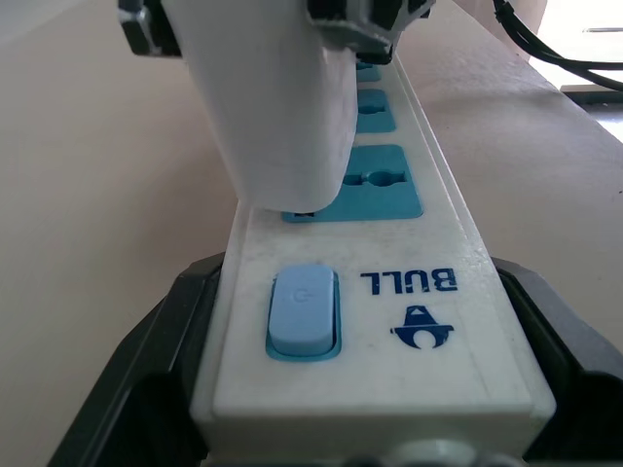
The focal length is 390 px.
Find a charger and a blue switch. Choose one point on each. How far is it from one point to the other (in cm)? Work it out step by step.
Charger: at (268, 98), depth ≈ 6.0 cm
Blue switch: at (303, 308), depth ≈ 6.7 cm
Offset in the image plane ≈ 3.5 cm
Depth offset = 6.7 - 6.0 = 0.7 cm
Straight-line distance = sqrt(offset in the image plane^2 + depth offset^2) = sqrt(3.5^2 + 0.7^2) = 3.6 cm
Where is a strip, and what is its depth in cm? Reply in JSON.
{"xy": [388, 283], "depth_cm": 7.3}
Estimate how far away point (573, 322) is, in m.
0.06
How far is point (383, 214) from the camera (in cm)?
8.6
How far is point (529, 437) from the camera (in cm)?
6.0
